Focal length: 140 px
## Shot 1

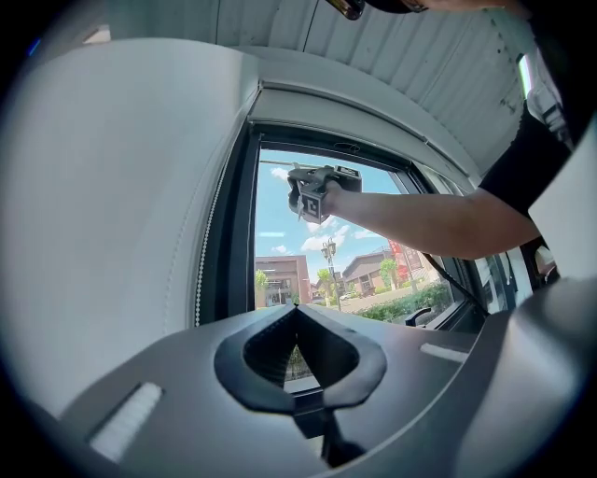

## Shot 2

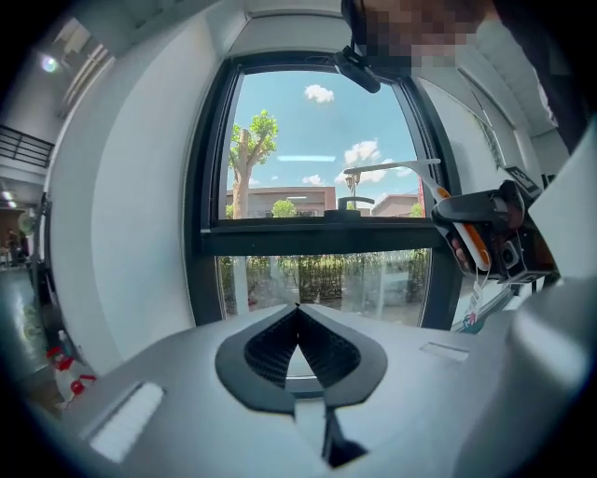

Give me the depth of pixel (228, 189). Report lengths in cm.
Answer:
The camera sees pixel (228, 189) at a depth of 40.0cm.
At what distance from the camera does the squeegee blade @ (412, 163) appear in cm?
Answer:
Seen from the camera, the squeegee blade @ (412, 163) lies at a depth of 40.9cm.
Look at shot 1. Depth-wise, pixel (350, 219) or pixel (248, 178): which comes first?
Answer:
Out of pixel (350, 219) and pixel (248, 178), closest to the camera is pixel (350, 219).
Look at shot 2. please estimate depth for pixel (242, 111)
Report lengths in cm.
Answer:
Pixel (242, 111) has a depth from the camera of 39.5cm.
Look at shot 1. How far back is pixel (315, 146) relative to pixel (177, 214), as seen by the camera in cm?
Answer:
Relative to pixel (177, 214), pixel (315, 146) is further back by 35.4cm.
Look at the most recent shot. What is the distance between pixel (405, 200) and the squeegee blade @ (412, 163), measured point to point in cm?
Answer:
Going straight from pixel (405, 200) to the squeegee blade @ (412, 163) covers 15.6cm.
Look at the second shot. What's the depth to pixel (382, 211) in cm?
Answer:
The depth of pixel (382, 211) is 40.9cm.
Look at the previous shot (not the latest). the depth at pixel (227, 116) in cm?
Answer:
From the lens, pixel (227, 116) is about 24.9cm away.
